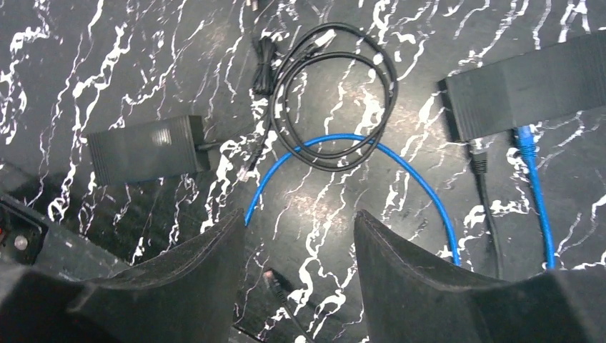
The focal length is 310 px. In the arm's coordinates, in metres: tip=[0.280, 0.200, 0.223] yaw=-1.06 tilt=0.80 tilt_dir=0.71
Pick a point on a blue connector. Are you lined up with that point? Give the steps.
Blue connector: pixel (527, 146)
Where the gripper would land if it went straight down: (329, 173)
Error right in the picture ≈ 0.197 m
Error up in the picture ≈ 0.031 m
Picture right, in the arm's axes = (cos(yaw), sin(yaw)) = (cos(-1.06), sin(-1.06)) = (0.489, -0.872)
Picture up, in the arm's axes = (-sin(yaw), cos(yaw)) = (0.872, 0.489)
Move = error right · picture right + error up · picture up = 0.197 · (0.489, -0.872) + 0.031 · (0.872, 0.489) = (0.123, -0.157) m
Target = tip + move = (0.280, 0.200) + (0.123, -0.157) = (0.403, 0.043) m
Length of the move = √(0.123² + (-0.157)²) = 0.199 m
Lined up (within 0.02 m)? 0.199 ≥ 0.02, so no
